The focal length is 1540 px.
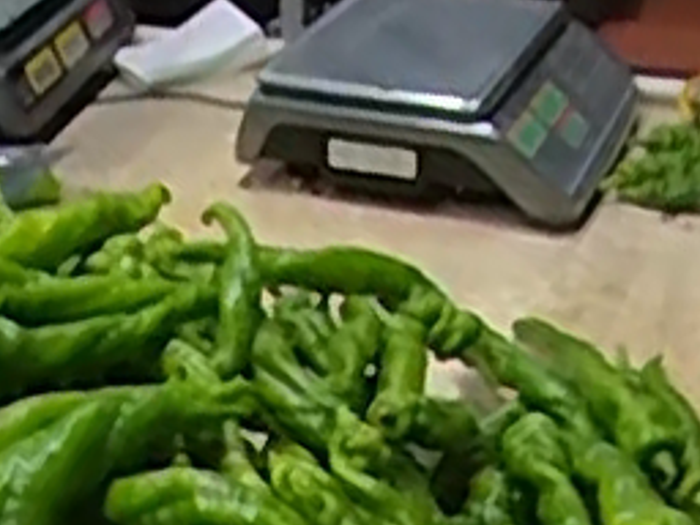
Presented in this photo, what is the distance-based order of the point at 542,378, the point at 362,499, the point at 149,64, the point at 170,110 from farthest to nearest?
the point at 149,64
the point at 170,110
the point at 542,378
the point at 362,499

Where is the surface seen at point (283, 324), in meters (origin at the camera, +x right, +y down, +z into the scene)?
(-0.046, 0.043, 1.072)

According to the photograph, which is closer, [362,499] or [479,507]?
[362,499]

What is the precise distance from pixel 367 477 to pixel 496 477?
7.29 inches

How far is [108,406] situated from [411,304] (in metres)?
0.444

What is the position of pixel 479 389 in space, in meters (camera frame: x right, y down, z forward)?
(0.099, 0.097, 1.176)

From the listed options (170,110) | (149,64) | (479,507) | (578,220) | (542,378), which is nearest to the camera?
(479,507)

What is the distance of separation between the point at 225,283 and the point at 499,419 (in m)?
0.288

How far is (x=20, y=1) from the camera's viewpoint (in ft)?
5.471

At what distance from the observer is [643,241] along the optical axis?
57.61 inches

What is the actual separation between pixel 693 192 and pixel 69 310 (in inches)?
32.12

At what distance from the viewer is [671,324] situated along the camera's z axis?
51.25 inches

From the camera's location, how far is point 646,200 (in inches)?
60.55

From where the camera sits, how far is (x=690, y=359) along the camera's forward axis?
4.109 ft

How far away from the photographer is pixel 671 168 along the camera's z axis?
1.549 meters

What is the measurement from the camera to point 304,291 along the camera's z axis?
1109 mm

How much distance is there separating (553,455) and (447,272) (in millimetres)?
469

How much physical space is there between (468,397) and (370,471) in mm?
345

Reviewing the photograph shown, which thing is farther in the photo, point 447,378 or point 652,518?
point 447,378

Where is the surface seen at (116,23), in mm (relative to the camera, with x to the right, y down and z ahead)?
(-283, -289, 1890)

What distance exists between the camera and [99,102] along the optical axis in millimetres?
1822

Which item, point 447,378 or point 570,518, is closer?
point 570,518

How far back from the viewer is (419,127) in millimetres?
1488
